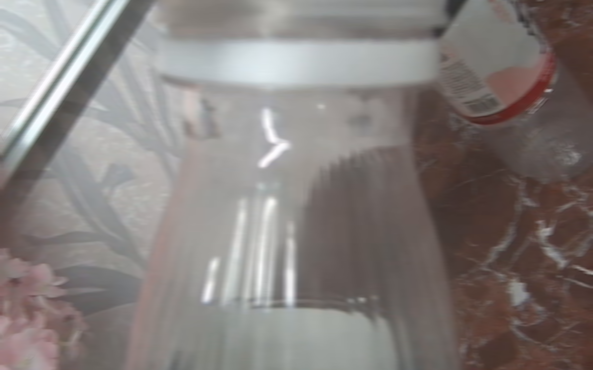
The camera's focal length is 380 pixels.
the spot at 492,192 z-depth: 37 centimetres.
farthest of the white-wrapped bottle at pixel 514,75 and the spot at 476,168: The spot at 476,168.
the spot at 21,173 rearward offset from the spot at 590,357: 22 centimetres.
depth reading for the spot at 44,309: 36 centimetres.
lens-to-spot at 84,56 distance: 47 centimetres.
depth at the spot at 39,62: 48 centimetres.
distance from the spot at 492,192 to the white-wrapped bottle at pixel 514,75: 15 centimetres.
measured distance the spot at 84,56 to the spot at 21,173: 16 centimetres.
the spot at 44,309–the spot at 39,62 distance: 30 centimetres.
